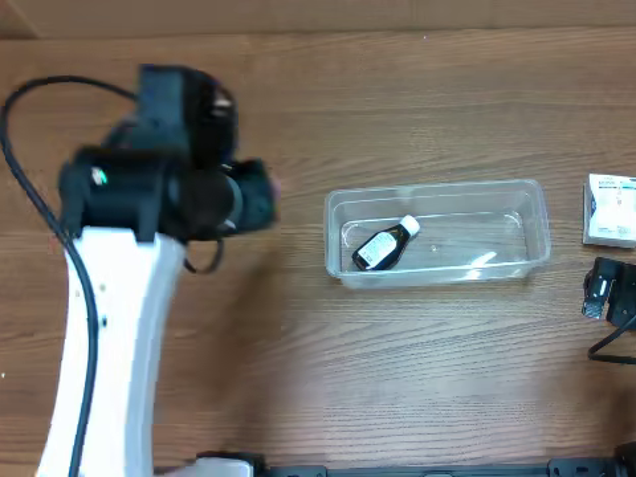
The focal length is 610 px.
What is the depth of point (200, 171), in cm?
47.1
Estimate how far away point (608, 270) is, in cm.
65.3
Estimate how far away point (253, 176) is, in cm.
59.8
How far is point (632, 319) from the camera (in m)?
0.638
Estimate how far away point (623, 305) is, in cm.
63.6
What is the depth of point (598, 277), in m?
0.653
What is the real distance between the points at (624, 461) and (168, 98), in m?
0.620
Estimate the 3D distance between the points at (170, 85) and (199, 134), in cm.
4.6
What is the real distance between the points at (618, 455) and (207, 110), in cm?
60.0
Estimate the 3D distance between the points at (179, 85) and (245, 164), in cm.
13.0
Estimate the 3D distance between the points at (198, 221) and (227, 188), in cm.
4.6
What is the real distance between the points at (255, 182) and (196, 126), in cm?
10.3
